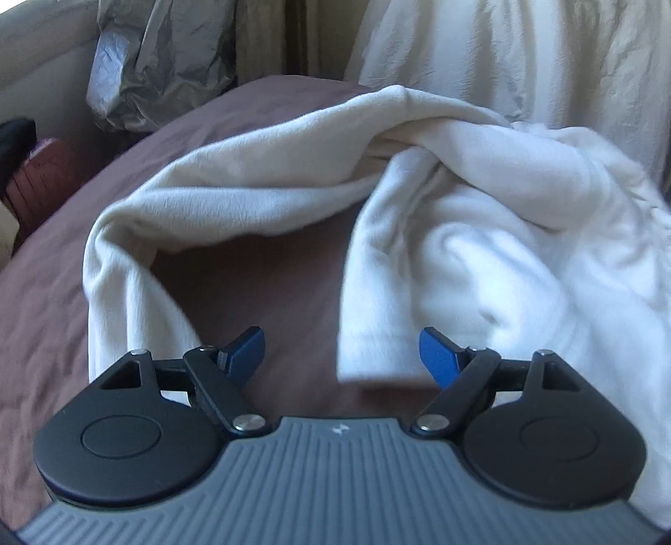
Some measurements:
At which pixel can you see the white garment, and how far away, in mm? column 482, row 252, 197 mm
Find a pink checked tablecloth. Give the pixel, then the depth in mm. I can't spot any pink checked tablecloth.
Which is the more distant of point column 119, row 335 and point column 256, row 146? Point column 256, row 146
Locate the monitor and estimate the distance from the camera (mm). I don't see the monitor anywhere in the frame.
